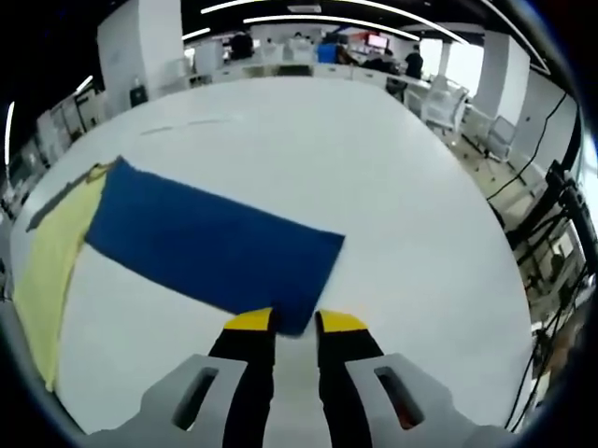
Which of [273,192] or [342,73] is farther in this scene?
[342,73]

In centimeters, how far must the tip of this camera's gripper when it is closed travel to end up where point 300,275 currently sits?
2.3

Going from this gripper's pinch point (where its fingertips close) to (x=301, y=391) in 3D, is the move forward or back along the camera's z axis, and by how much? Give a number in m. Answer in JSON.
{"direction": "back", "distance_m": 0.045}

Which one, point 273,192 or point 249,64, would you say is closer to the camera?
point 273,192

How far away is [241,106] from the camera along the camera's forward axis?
0.397 m

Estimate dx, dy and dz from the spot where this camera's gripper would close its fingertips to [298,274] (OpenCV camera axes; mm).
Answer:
(-10, -21, 4)

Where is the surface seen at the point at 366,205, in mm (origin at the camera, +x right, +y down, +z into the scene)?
(66, -18, 179)

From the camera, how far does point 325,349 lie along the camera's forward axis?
0.070 m

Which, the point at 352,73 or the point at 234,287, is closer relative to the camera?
the point at 234,287

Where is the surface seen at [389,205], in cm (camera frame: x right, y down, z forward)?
(9.1, -1.8, 17.9)

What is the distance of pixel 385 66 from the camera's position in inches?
62.40

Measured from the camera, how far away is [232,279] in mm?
129

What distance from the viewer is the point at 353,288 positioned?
12.7 cm

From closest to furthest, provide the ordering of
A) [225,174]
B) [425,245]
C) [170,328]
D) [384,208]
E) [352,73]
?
[170,328], [425,245], [384,208], [225,174], [352,73]

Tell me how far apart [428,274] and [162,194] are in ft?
0.902

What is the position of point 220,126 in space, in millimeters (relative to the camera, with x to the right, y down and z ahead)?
(-139, -182, 316)

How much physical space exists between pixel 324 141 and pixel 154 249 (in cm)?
24.9

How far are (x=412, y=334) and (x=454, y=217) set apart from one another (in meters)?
0.146

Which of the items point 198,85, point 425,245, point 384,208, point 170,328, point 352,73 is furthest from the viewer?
point 198,85

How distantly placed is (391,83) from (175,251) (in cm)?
346.3

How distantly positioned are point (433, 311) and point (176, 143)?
418 millimetres

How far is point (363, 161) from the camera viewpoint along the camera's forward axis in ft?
0.753

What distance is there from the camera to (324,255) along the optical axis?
141 mm

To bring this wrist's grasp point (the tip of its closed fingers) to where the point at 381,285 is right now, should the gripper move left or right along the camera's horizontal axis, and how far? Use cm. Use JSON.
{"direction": "right", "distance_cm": 4.9}

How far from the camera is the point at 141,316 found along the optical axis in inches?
4.12

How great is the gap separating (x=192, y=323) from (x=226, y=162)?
18.9cm

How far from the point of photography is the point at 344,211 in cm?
17.4
